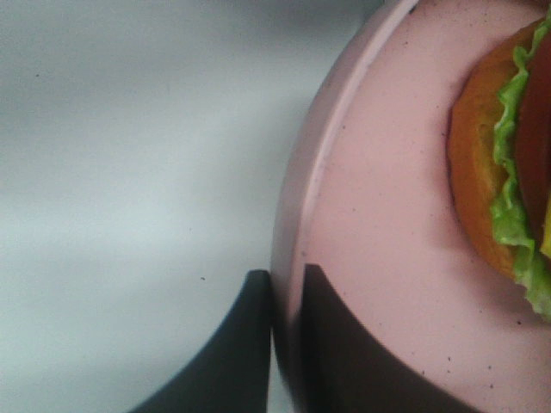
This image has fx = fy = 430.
depth from camera for the burger at (x=491, y=163)
(Unit: cm) Number only. 13.1
Which has the larger distance to the camera, the spot at pixel (x=287, y=354) or the spot at pixel (x=81, y=399)? spot at pixel (x=81, y=399)
Depth difference? the plate at (x=380, y=216) vs. the spot at pixel (x=204, y=370). (Unit: cm) Number only. 5.8
The spot at pixel (x=457, y=258) is less than 6.9 cm from camera, true? No
